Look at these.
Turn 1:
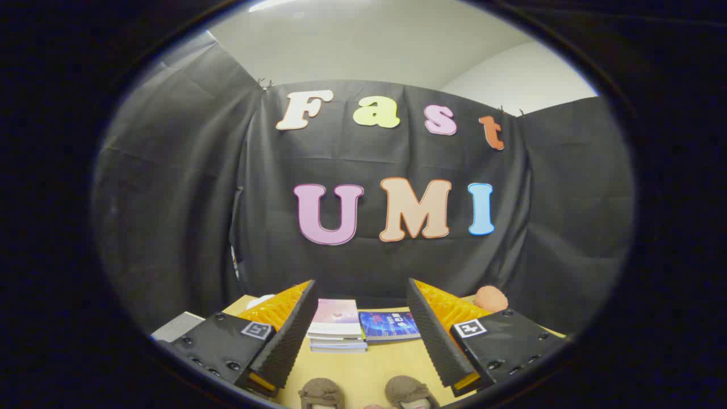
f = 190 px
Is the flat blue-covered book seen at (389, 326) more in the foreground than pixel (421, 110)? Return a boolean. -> True
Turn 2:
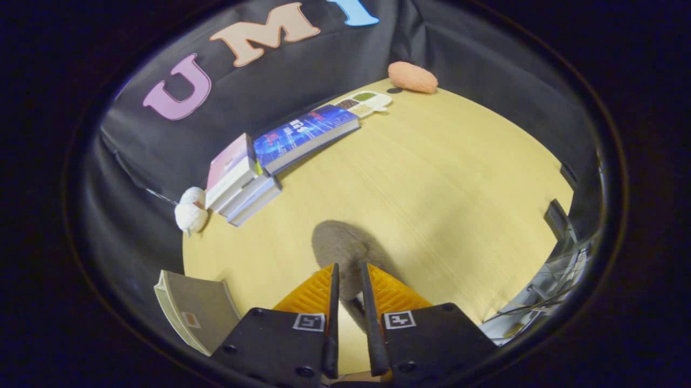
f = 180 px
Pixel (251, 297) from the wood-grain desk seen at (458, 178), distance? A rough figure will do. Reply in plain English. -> The real-world distance between pixel (251, 297) and the wood-grain desk seen at (458, 178) is approximately 20 inches.
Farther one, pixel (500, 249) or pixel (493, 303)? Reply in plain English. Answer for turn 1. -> Ranking pixel (500, 249) and pixel (493, 303) by depth, the farther comes out as pixel (500, 249).
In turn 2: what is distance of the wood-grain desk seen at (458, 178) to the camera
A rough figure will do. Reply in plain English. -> Along the camera's viewing axis, the wood-grain desk seen at (458, 178) is 11 inches out.
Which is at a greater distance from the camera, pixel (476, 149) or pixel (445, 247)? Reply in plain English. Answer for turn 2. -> For pixel (476, 149) versus pixel (445, 247), the deeper object is pixel (476, 149).
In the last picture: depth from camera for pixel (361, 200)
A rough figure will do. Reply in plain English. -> Measured from the camera, pixel (361, 200) is 13 inches away.
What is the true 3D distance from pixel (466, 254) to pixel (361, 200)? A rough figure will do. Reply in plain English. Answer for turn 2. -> Measured point to point, pixel (466, 254) and pixel (361, 200) are 8 inches apart.
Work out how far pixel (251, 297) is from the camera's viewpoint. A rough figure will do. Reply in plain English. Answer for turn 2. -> The scene depth at pixel (251, 297) is 12 inches.
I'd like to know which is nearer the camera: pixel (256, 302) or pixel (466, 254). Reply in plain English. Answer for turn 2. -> Depth-wise, of pixel (256, 302) and pixel (466, 254), the nearer is pixel (466, 254).
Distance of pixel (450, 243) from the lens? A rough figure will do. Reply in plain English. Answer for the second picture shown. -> The range from the camera to pixel (450, 243) is 9 inches.
